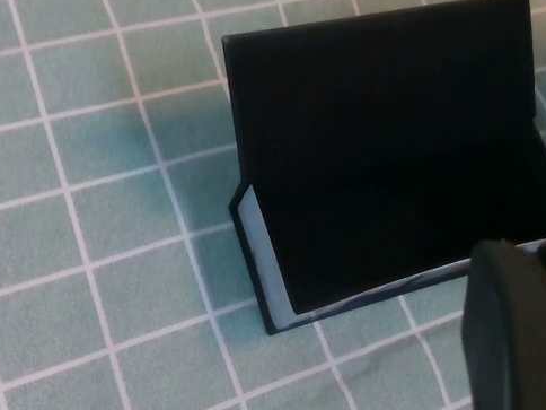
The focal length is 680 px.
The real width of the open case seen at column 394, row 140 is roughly 15.6 cm.
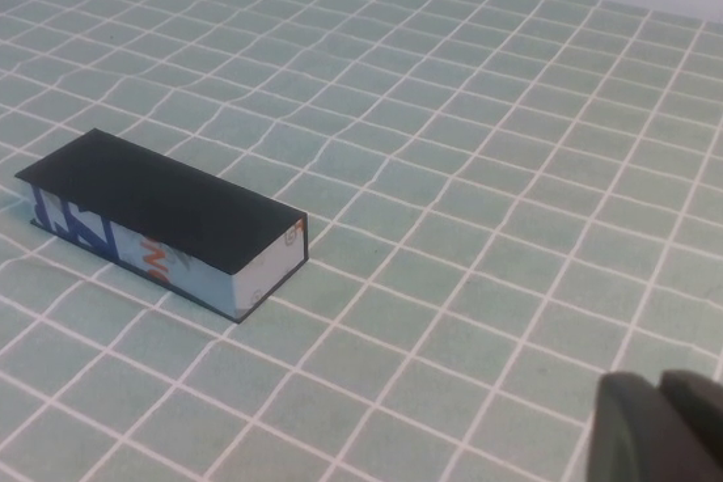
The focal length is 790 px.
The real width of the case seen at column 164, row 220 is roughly 7.6 cm.
